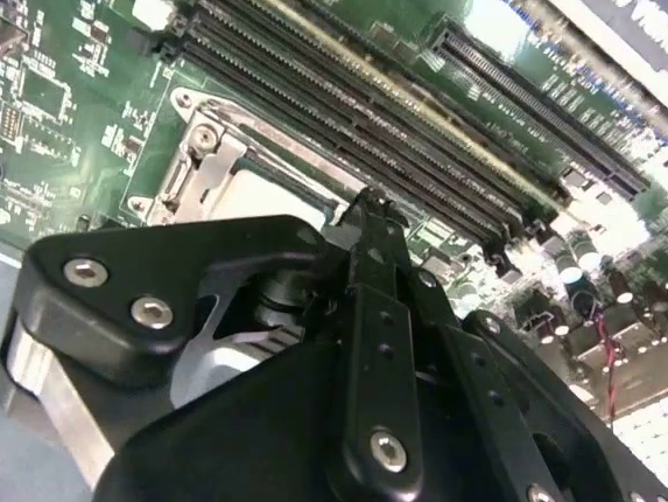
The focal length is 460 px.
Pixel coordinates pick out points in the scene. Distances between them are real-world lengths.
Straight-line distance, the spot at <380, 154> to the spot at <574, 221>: 7.2 cm.
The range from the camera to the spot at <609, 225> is 17.5 cm.
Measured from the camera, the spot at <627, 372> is 19.4 cm away.
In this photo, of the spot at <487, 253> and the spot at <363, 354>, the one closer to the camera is the spot at <363, 354>.
